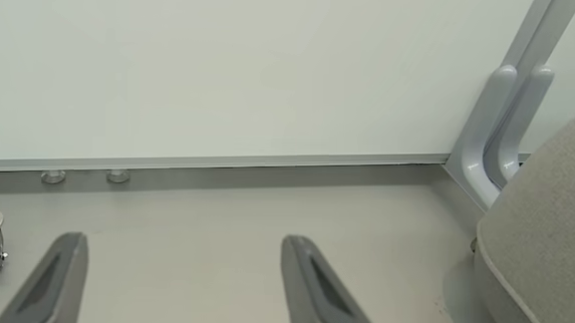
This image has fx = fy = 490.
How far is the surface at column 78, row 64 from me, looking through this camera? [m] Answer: 0.589
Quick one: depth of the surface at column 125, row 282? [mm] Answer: 607
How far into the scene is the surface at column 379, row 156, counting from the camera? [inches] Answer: 33.2
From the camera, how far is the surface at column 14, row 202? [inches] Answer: 26.5
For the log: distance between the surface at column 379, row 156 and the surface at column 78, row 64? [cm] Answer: 49.1
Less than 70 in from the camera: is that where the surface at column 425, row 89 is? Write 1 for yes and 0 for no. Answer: 1
